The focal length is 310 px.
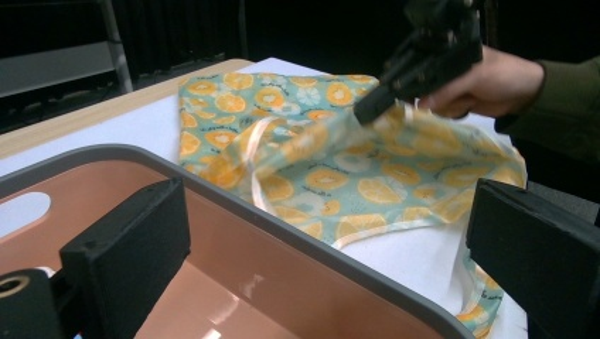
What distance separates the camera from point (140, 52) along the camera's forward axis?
1.781m

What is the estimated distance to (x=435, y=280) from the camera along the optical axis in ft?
0.841

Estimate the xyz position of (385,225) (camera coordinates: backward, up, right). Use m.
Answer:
(-0.301, -0.054, 0.084)

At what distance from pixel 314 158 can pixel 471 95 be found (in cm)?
17.8

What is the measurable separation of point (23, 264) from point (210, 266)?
119 millimetres

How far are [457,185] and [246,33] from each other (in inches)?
51.84

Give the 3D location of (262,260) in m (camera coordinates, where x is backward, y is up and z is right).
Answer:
(-0.191, -0.057, -0.023)

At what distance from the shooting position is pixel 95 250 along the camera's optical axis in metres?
0.056

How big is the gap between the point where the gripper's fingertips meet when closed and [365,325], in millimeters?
96

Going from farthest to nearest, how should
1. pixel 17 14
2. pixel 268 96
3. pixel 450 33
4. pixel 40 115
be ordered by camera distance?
pixel 40 115 > pixel 17 14 > pixel 268 96 > pixel 450 33

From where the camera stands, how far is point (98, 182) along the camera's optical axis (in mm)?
217

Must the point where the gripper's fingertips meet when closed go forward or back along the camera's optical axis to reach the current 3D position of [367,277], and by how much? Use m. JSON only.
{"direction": "forward", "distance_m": 0.039}

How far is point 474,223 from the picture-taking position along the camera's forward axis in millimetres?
86

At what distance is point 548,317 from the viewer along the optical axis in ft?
0.220

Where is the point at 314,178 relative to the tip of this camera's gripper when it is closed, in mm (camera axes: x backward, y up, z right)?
(-230, -2, 7)

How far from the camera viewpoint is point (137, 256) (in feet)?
0.215

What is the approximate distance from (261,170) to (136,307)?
26.2 centimetres

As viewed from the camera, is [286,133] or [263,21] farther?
[263,21]

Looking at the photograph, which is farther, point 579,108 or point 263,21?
point 263,21

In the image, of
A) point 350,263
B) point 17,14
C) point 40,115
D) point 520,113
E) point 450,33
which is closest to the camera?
point 350,263

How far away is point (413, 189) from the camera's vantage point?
1.136ft

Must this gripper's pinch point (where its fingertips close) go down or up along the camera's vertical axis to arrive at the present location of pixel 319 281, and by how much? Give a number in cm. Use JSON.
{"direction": "down", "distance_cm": 5.5}

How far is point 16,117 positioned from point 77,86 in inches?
12.35

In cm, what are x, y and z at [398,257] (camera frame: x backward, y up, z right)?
(-27.2, -7.8, 8.7)

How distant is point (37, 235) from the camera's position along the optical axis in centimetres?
20.1

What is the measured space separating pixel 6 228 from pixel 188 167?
158 millimetres

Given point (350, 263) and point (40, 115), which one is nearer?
point (350, 263)
